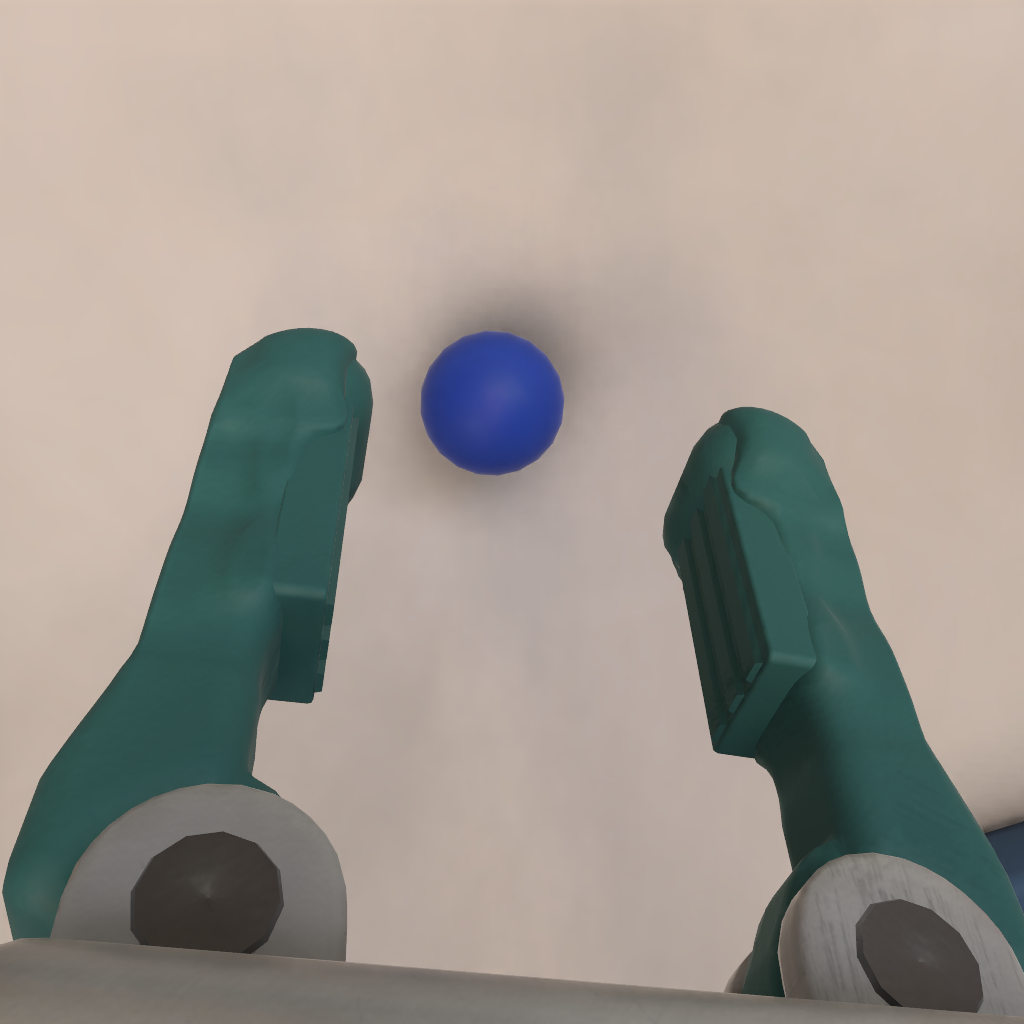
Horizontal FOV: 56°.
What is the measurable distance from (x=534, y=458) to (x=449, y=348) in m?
0.036

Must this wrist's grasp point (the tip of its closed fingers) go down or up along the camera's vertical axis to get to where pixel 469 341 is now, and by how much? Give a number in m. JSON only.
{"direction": "up", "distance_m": 0.035}

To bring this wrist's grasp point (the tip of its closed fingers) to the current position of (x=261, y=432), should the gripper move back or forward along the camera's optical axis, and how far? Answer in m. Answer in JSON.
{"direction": "back", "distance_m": 0.022}

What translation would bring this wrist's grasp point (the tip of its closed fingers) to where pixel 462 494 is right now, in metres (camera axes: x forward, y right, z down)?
(0.162, -0.016, 0.003)

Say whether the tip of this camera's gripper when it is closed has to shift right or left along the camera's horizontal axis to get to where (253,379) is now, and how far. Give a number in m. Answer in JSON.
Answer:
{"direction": "left", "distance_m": 0.029}

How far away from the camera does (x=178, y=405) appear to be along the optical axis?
0.275 meters

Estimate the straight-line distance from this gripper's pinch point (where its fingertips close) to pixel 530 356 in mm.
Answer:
124

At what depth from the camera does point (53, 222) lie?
25.5 cm

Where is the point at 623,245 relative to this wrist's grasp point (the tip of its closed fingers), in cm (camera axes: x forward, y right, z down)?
(13.4, 2.8, -6.3)

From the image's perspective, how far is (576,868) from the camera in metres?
0.340

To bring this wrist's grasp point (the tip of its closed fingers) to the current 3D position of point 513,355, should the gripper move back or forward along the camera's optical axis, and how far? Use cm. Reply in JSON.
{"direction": "forward", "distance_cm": 11.7}

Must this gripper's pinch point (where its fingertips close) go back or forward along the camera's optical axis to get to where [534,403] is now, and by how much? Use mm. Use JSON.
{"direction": "forward", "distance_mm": 116}

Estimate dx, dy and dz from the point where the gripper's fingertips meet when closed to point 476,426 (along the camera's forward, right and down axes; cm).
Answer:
(11.5, -1.0, -1.3)

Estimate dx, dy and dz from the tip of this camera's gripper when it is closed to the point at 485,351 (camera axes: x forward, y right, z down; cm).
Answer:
(11.7, -0.8, -3.2)

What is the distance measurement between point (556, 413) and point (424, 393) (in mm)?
34

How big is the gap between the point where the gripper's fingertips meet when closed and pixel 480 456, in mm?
121

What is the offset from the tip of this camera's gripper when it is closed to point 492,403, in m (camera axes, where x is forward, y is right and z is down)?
(0.113, -0.006, -0.019)

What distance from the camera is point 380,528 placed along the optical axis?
0.949ft

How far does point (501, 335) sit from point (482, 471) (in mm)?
35

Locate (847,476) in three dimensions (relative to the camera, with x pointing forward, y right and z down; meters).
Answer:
(0.283, 0.098, -0.010)
